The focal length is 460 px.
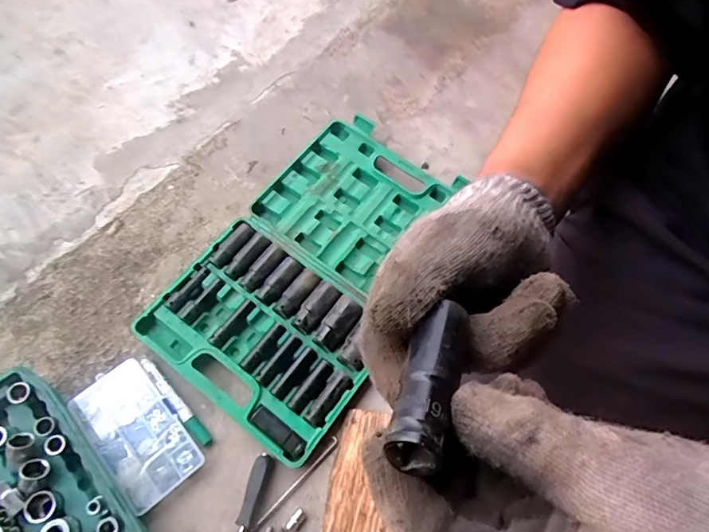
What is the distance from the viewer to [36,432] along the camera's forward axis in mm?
553

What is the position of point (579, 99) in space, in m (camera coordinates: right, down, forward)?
(0.149, -0.111, 0.310)

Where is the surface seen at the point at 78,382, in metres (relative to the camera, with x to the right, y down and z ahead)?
(-0.375, 0.159, 0.629)

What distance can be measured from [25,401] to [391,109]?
705mm

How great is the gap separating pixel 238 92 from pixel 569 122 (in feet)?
2.26

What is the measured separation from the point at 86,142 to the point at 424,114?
1.975 ft

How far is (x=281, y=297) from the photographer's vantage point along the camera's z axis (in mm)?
655

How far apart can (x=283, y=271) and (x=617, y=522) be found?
0.56 meters

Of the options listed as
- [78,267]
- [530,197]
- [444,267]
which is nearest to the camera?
[444,267]

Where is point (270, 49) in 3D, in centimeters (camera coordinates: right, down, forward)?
(-16.3, -42.0, 90.5)

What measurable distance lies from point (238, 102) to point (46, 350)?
50.4 centimetres

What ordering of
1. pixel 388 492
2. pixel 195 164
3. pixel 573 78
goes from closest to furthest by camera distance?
pixel 388 492, pixel 573 78, pixel 195 164

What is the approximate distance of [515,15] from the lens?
3.127ft

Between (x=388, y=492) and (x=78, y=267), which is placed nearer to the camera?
(x=388, y=492)

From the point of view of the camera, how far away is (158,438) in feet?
1.94

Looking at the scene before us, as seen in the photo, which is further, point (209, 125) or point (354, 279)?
point (209, 125)

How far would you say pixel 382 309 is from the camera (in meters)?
0.21

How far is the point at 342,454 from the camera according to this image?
0.59 metres

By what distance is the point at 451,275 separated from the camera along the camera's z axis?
221 millimetres

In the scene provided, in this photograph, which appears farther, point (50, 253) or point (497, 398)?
point (50, 253)

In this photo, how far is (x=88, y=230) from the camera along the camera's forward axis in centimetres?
72.7

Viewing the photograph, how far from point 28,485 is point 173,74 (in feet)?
2.37

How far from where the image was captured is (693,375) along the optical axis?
12.10 inches
